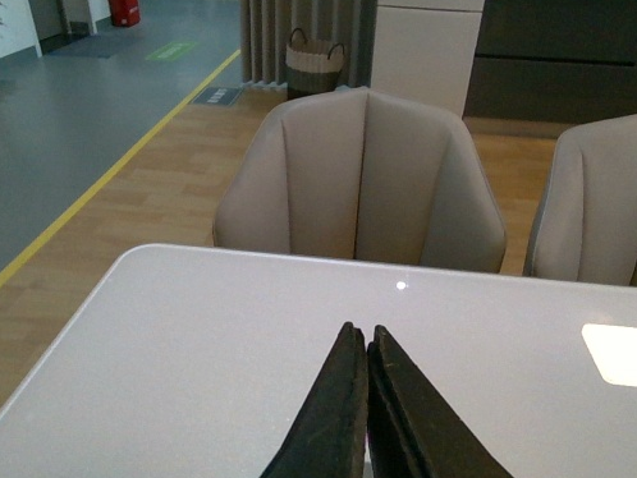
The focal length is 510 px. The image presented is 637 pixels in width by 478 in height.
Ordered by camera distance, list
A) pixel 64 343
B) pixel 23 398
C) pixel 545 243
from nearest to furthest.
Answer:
pixel 23 398, pixel 64 343, pixel 545 243

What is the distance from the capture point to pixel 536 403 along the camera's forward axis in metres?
0.541

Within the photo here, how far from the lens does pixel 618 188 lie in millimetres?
831

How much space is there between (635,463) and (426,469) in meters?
0.532

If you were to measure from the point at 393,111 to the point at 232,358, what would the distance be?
1.634 feet

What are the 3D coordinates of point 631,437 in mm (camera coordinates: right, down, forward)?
(308, 196, 501)

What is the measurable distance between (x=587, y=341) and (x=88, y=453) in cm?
56.8

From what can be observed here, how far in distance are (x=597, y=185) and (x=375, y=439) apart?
0.867m

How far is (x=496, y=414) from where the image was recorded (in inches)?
20.77

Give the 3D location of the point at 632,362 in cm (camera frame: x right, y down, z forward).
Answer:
(36.5, 14.4, 59.1)

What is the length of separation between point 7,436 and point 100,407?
0.086 metres

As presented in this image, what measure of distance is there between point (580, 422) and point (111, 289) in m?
0.585

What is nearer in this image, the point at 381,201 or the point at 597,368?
the point at 597,368

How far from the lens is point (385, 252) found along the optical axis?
93.0 centimetres

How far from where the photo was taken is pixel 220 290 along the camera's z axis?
2.287ft

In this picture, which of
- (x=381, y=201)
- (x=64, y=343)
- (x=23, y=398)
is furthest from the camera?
(x=381, y=201)

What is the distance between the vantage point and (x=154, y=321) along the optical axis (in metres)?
0.641

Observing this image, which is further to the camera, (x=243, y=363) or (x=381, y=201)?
(x=381, y=201)

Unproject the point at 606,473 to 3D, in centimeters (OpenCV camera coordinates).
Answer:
(26.5, 21.6, 46.8)

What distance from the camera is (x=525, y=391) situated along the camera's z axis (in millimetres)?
555

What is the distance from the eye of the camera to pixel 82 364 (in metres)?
0.574

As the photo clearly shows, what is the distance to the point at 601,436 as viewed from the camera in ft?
1.649
